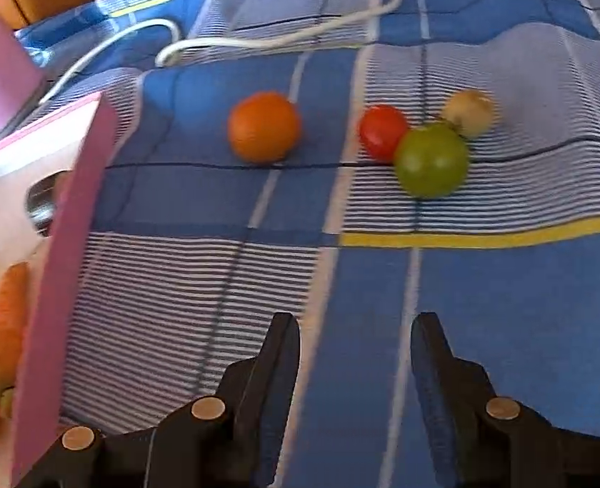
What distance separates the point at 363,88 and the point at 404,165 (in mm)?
78

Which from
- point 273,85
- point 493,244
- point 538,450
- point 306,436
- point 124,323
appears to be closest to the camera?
point 538,450

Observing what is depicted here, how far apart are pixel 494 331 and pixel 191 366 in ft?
0.392

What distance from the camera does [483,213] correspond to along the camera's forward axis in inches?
6.88

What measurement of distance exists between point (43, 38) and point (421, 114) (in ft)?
1.755

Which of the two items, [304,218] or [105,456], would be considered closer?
[105,456]

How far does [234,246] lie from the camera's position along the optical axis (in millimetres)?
205

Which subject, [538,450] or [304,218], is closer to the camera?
[538,450]

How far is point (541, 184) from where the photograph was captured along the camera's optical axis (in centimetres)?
17.1

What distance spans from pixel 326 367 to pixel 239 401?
0.254 feet

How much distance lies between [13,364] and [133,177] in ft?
0.455

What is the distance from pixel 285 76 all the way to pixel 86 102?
0.153 m

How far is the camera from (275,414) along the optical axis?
0.285 ft

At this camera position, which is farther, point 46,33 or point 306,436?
point 46,33

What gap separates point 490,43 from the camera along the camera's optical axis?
235mm

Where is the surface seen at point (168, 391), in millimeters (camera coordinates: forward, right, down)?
(169, -55, 61)

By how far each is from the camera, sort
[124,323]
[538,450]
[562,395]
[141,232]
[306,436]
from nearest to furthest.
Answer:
[538,450] → [562,395] → [306,436] → [124,323] → [141,232]

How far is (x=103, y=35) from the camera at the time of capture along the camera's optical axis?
457 mm

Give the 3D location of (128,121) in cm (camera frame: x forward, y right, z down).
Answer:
(30.5, -13.1, -8.9)

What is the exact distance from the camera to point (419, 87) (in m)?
0.226

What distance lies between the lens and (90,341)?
194 millimetres

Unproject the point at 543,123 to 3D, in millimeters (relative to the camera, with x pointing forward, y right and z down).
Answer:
(188, 121, -59)

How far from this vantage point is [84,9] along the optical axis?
0.436 metres
